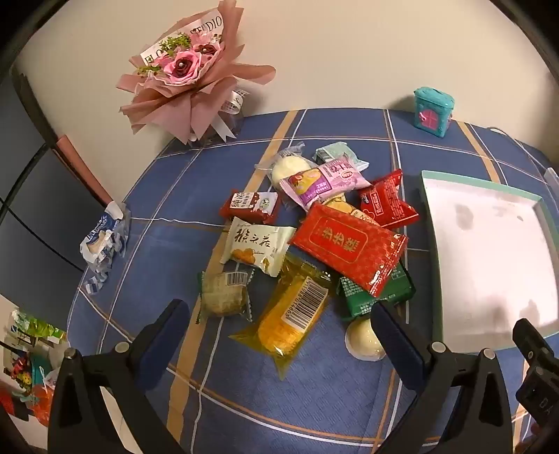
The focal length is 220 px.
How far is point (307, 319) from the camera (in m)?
0.175
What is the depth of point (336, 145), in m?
0.309
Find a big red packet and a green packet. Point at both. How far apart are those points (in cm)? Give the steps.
Big red packet: at (363, 251), depth ≈ 18.2 cm
Green packet: at (398, 289), depth ≈ 17.4 cm
Difference across the image ≈ 5.1 cm
Depth difference = 18.2 - 17.4 = 0.8 cm
Total distance = √(difference across the image² + depth difference²) = √(5.1² + 0.8²) = 5.2 cm
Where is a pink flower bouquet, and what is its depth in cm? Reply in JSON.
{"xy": [187, 74], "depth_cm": 26.9}
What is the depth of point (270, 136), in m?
0.418
